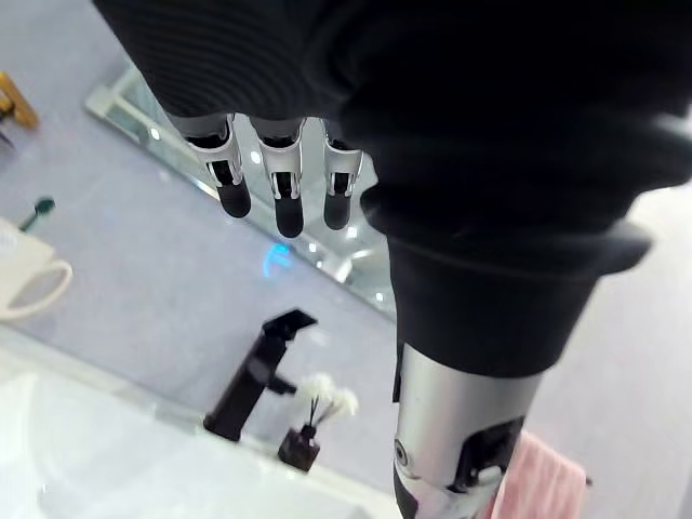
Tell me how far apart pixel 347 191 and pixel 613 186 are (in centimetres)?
13.7

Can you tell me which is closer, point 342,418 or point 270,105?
point 270,105

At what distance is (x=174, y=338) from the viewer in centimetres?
46.1

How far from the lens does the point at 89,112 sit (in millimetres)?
448

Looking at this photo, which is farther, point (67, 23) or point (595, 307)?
point (595, 307)

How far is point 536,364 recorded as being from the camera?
0.262 ft

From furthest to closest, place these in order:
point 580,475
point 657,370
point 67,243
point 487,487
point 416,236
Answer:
point 657,370
point 580,475
point 67,243
point 487,487
point 416,236

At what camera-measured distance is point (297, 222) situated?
20.0cm

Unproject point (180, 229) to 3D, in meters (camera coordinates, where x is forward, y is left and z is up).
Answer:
(0.481, 0.257, 0.059)

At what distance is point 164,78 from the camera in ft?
0.215

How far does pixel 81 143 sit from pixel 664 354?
4.703 ft

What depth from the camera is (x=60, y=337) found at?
40.6 cm

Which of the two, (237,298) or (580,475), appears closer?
(237,298)

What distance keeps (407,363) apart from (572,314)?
4.3 cm

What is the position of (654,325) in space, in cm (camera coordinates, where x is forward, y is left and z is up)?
(93.6, -86.8, -16.2)

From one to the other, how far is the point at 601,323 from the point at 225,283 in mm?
921

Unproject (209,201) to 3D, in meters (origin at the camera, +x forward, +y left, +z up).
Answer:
(0.504, 0.224, 0.105)

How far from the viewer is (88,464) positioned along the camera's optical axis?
31.9 cm

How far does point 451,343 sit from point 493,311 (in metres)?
0.015

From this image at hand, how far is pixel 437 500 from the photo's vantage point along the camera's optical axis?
0.115 meters

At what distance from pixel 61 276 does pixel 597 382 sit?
110.0 centimetres

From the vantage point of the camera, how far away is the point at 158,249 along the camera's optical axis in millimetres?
466

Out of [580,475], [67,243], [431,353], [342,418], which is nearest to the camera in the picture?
[431,353]
